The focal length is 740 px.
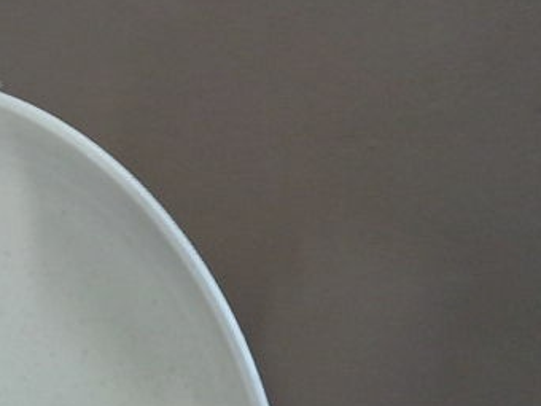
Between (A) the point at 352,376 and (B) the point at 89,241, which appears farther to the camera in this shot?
(A) the point at 352,376

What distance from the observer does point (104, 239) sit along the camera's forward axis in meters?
0.174

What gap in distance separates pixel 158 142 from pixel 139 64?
30 mm

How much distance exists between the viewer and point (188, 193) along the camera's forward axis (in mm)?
266

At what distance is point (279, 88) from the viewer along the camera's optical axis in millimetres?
254

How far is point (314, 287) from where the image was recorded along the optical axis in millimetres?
256

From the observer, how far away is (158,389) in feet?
0.575

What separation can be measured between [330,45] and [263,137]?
39mm

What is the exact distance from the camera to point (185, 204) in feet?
0.876

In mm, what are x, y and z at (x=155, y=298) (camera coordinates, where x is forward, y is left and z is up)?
(173, 27, -22)

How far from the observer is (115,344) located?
0.177 metres

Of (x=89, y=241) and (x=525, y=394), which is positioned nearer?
(x=89, y=241)

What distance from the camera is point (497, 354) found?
0.242 meters

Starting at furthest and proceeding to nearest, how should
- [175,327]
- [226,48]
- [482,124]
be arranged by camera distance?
[226,48]
[482,124]
[175,327]

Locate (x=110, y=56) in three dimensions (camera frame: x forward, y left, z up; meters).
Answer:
(0.271, 0.060, 0.055)

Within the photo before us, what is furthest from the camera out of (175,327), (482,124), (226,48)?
(226,48)

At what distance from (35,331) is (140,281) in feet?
0.102

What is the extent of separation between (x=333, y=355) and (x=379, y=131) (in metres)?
0.077

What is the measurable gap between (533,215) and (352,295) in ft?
0.206

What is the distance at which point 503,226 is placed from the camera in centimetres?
23.9

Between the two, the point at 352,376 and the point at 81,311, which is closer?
the point at 81,311

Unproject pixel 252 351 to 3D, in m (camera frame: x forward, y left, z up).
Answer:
(0.264, 0.007, -0.052)

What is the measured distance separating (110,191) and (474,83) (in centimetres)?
12.7
